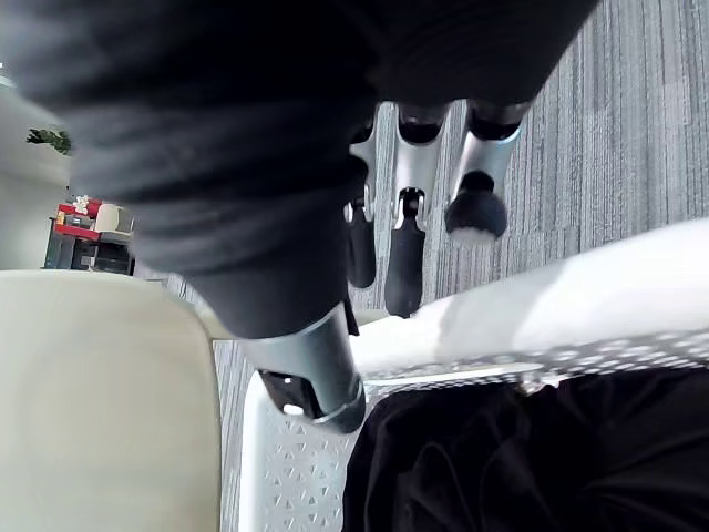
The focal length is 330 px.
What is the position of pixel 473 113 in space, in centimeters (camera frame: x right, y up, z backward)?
(4.0, 5.0, -10.2)

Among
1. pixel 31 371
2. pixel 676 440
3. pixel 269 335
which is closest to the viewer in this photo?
pixel 269 335

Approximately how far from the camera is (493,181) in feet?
0.40

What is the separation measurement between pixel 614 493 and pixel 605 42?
74.1 cm

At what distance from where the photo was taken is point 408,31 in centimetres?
5.5

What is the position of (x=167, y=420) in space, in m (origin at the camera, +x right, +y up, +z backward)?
(-0.125, -0.101, -0.236)

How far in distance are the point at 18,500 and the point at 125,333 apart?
4.74 inches

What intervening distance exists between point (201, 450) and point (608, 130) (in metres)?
0.73

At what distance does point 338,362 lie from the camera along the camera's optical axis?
0.08 metres

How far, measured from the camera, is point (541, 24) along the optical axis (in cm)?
6.0

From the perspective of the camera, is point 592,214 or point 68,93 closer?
point 68,93

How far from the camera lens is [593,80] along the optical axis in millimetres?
580

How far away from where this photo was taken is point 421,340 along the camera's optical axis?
0.15 metres

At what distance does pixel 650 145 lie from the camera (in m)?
0.51

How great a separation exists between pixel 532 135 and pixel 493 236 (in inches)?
26.73

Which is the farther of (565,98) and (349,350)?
(565,98)

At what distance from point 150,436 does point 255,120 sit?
0.26 meters

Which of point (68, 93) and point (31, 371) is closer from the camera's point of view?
point (68, 93)

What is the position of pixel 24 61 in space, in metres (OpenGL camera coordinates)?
(-0.038, 0.026, -0.038)

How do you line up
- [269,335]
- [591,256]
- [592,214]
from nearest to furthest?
[269,335] < [591,256] < [592,214]

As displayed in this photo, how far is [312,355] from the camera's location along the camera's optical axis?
0.230ft

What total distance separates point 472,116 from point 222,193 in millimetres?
91

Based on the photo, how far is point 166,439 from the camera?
235 mm
